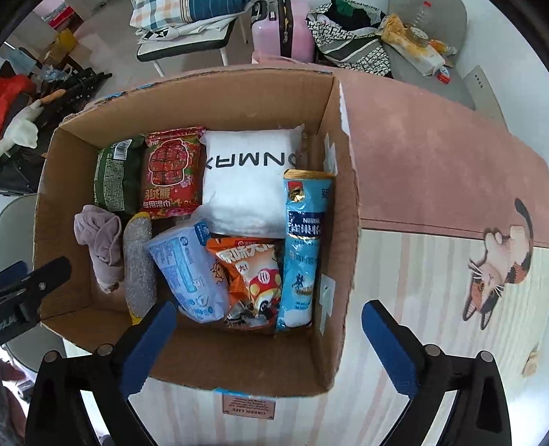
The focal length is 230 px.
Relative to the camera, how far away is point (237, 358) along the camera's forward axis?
173 mm

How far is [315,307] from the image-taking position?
222mm

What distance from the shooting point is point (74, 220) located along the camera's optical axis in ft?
0.71

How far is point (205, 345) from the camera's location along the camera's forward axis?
7.64 inches

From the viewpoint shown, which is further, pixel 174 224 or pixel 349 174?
pixel 174 224

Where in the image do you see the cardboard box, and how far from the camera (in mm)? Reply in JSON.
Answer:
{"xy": [233, 365], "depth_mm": 160}

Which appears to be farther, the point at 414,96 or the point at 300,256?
the point at 414,96

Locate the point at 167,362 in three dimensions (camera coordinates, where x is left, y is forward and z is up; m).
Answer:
(0.091, 0.150, -0.118)

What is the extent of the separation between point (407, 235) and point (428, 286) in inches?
2.97

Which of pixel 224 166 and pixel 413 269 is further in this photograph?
pixel 413 269

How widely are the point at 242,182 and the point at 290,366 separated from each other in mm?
164

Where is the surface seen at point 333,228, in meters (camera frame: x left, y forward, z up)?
(-0.047, 0.178, -0.004)

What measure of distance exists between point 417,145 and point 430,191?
6.6 centimetres

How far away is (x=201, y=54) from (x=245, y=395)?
1603 mm

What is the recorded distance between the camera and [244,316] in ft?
0.62

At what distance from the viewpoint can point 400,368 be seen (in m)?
0.07

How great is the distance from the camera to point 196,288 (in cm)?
18.5

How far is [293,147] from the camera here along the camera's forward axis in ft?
0.64
